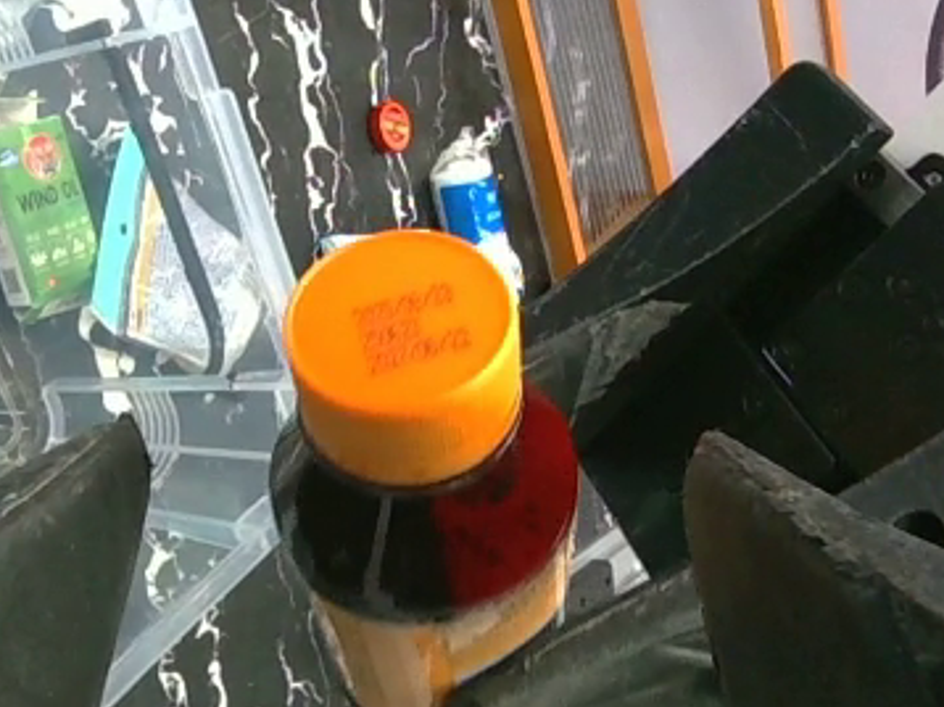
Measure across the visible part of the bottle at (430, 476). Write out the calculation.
Physical size ~ 4.3 cm
Edges: (284, 539), (565, 419)
Apparent size = sqrt((565 - 284)**2 + (539 - 419)**2) = 306 px
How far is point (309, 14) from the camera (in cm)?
47.9
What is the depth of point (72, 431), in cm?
35.6
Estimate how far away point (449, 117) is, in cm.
57.7
